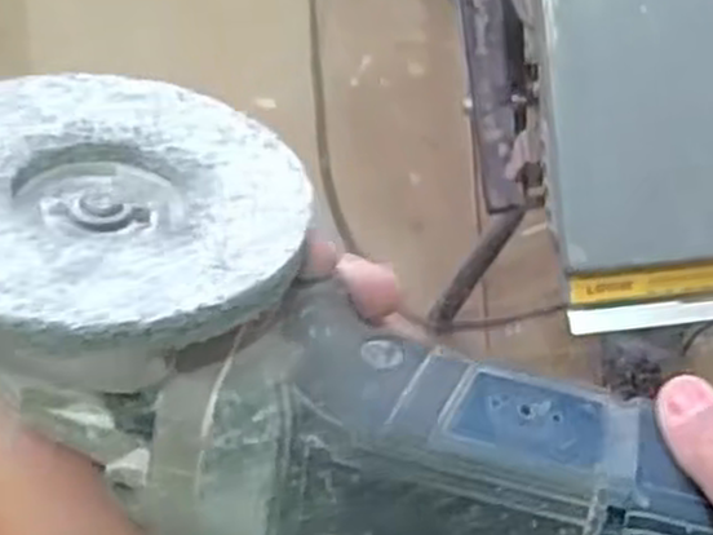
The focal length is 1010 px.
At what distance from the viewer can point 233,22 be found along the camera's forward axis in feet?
4.767

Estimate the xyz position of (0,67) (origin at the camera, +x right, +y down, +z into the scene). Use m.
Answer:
(-0.448, -0.262, 1.451)

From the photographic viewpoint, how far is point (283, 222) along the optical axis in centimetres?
25.9

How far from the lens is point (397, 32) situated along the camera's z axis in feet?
4.685

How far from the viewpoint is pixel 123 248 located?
0.809 ft

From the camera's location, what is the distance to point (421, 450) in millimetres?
266

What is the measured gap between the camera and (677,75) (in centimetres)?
52.6

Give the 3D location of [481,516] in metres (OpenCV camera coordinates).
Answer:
(0.034, 0.064, 0.261)

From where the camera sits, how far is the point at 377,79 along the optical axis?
1.410 metres

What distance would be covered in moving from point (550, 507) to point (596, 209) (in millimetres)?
298

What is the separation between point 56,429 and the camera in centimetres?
27.9

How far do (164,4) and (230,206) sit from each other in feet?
4.158

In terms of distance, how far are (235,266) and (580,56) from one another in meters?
0.339

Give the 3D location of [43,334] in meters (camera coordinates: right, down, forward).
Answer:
(-0.062, 0.014, 0.226)

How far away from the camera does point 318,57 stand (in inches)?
55.88
